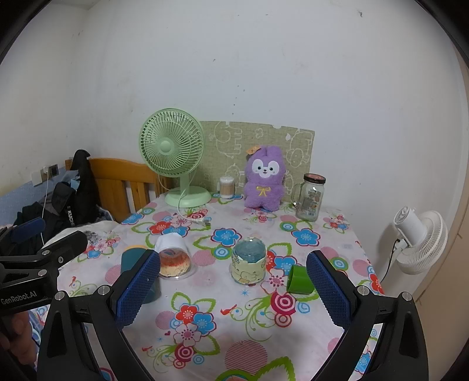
Input: Suppose the green desk fan stays put and the purple plush toy gets nudged toward it. Seen from the camera, does the purple plush toy slide left or right?
Output: left
Input: Suppose the camera faces due south. Is the green desk fan on the east or west side of the purple plush toy?
Output: east
